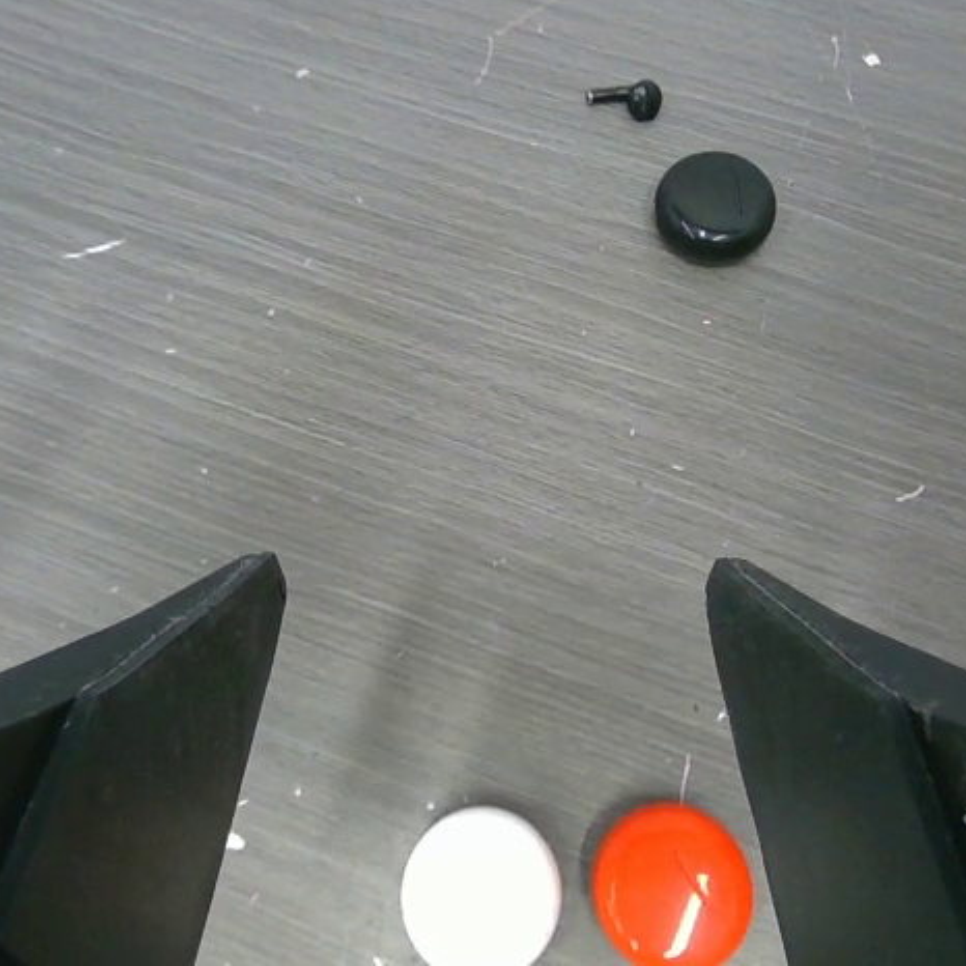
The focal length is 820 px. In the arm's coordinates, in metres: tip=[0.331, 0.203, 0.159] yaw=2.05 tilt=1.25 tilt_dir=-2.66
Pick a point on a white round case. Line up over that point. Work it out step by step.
White round case: pixel (484, 884)
Going straight down, the gripper lands at: (495, 682)
Gap right in the image ≈ -0.003 m
Gap up in the image ≈ -0.063 m
Image right, in the arm's axes = (cos(yaw), sin(yaw)) = (cos(2.05), sin(2.05)) = (-0.461, 0.887)
Image up, in the arm's axes = (-sin(yaw), cos(yaw)) = (-0.887, -0.461)
Move = gap right * image right + gap up * image up = -0.003 * (-0.461, 0.887) + (-0.063) * (-0.887, -0.461) = (0.057, 0.026) m
Goal = tip + move = (0.331, 0.203) + (0.057, 0.026) = (0.388, 0.229) m
Length of the move = sqrt(0.057^2 + 0.026^2) = 0.063 m
Lined up before moving (within 0.02 m)? 0.063 >= 0.02, so no
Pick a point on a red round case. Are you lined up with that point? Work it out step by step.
Red round case: pixel (674, 888)
Going straight down, the gripper lands at: (495, 682)
Gap right in the image ≈ 0.054 m
Gap up in the image ≈ -0.064 m
Image right, in the arm's axes = (cos(yaw), sin(yaw)) = (cos(2.05), sin(2.05)) = (-0.461, 0.887)
Image up, in the arm's axes = (-sin(yaw), cos(yaw)) = (-0.887, -0.461)
Move = gap right * image right + gap up * image up = 0.054 * (-0.461, 0.887) + (-0.064) * (-0.887, -0.461) = (0.032, 0.077) m
Goal = tip + move = (0.331, 0.203) + (0.032, 0.077) = (0.363, 0.280) m
Length of the move = sqrt(0.032^2 + 0.077^2) = 0.083 m
Lined up (within 0.02 m)? 0.083 >= 0.02, so no
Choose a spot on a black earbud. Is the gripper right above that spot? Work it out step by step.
Black earbud: pixel (629, 100)
Going straight down, the gripper lands at: (495, 682)
Gap right in the image ≈ 0.058 m
Gap up in the image ≈ 0.247 m
Image right, in the arm's axes = (cos(yaw), sin(yaw)) = (cos(2.05), sin(2.05)) = (-0.461, 0.887)
Image up, in the arm's axes = (-sin(yaw), cos(yaw)) = (-0.887, -0.461)
Move = gap right * image right + gap up * image up = 0.058 * (-0.461, 0.887) + 0.247 * (-0.887, -0.461) = (-0.246, -0.062) m
Goal = tip + move = (0.331, 0.203) + (-0.246, -0.062) = (0.085, 0.141) m
Length of the move = sqrt((-0.246)^2 + (-0.062)^2) = 0.254 m
Lined up (within 0.02 m)? 0.254 >= 0.02, so no
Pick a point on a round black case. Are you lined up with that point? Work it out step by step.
Round black case: pixel (716, 204)
Going straight down, the gripper lands at: (495, 682)
Gap right in the image ≈ 0.087 m
Gap up in the image ≈ 0.182 m
Image right, in the arm's axes = (cos(yaw), sin(yaw)) = (cos(2.05), sin(2.05)) = (-0.461, 0.887)
Image up, in the arm's axes = (-sin(yaw), cos(yaw)) = (-0.887, -0.461)
Move = gap right * image right + gap up * image up = 0.087 * (-0.461, 0.887) + 0.182 * (-0.887, -0.461) = (-0.202, -0.007) m
Goal = tip + move = (0.331, 0.203) + (-0.202, -0.007) = (0.129, 0.196) m
Length of the move = sqrt((-0.202)^2 + (-0.007)^2) = 0.202 m
Lined up (within 0.02 m)? 0.202 >= 0.02, so no
